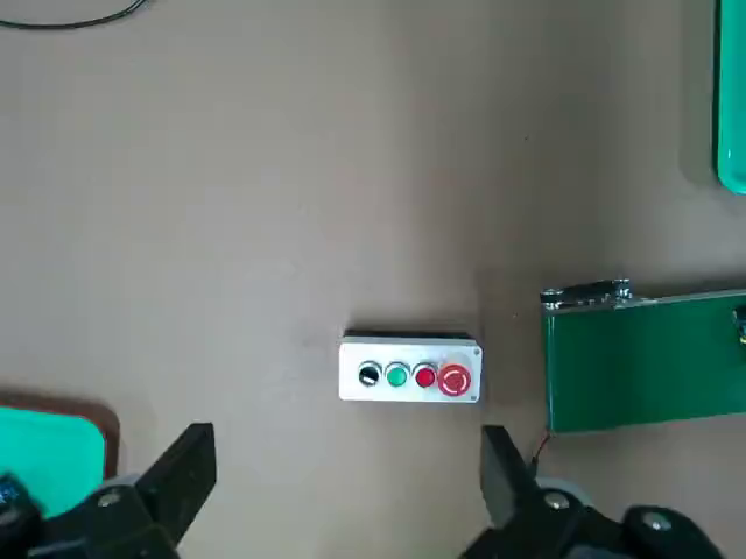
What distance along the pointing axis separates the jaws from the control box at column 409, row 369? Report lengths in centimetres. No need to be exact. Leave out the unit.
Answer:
37
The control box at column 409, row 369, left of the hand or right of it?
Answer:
right
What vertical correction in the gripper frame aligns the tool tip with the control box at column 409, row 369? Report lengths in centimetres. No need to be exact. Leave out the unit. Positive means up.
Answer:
-10
